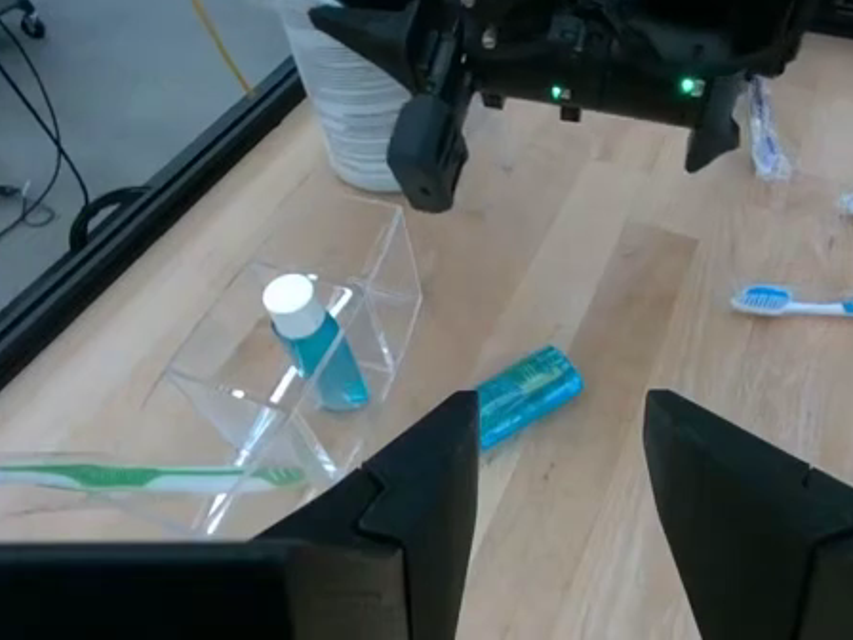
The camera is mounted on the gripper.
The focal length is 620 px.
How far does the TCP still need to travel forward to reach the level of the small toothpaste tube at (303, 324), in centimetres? 15.5
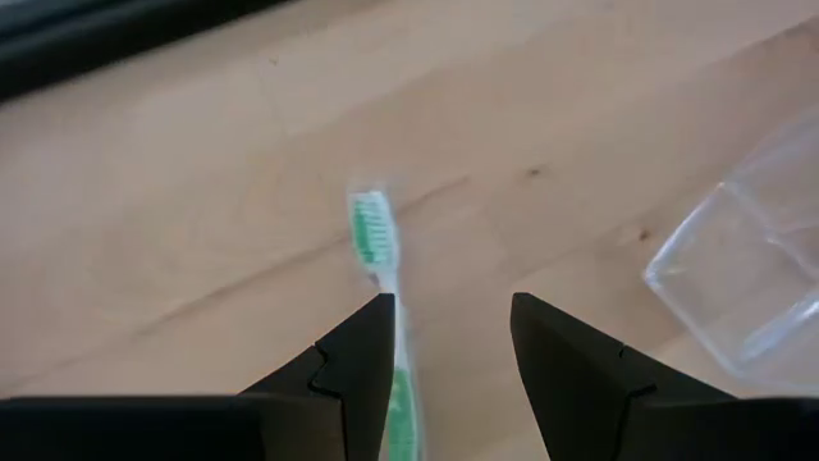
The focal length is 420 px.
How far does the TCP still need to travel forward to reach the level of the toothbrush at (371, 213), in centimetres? 5.1
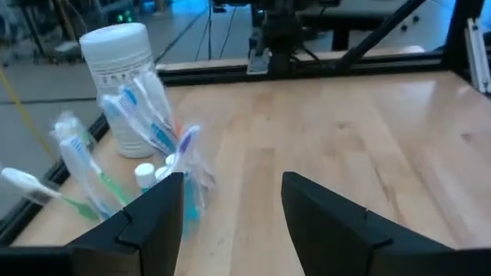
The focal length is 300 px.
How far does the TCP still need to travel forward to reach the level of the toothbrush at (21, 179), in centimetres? 13.8
